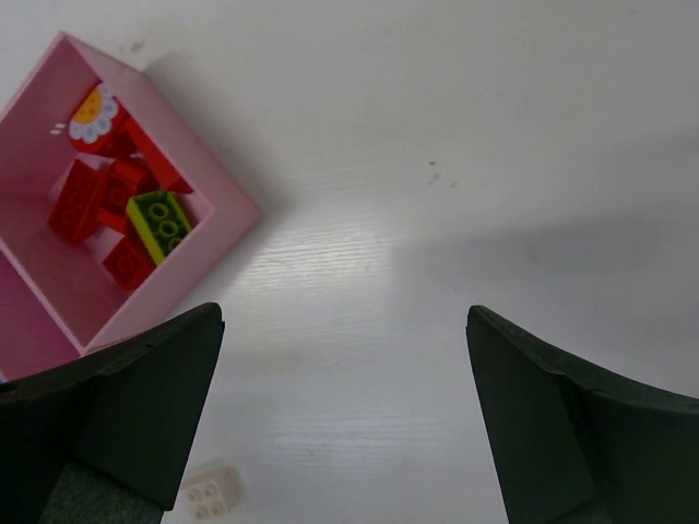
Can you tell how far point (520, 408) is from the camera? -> About 9.9 cm
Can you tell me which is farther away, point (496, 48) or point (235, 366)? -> Point (235, 366)
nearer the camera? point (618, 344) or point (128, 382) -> Point (128, 382)
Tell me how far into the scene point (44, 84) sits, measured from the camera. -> About 30.3 cm
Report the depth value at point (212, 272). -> About 35.5 cm
